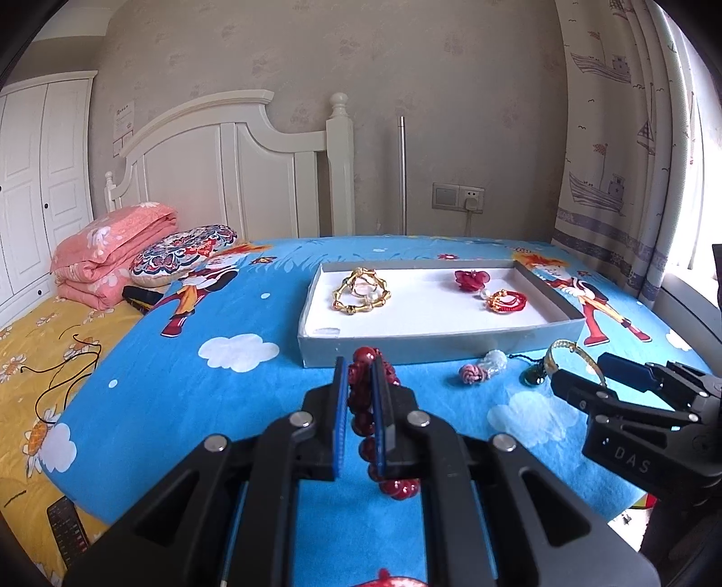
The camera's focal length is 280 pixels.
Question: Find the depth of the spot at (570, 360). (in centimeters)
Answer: 21.3

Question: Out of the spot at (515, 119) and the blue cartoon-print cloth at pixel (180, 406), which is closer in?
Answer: blue cartoon-print cloth at pixel (180, 406)

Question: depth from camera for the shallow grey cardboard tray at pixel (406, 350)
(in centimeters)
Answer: 22.1

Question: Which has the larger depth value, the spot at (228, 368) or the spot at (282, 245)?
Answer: spot at (282, 245)

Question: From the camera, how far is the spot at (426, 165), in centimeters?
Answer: 80.3

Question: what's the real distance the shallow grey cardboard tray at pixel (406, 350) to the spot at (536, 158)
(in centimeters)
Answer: 88.2

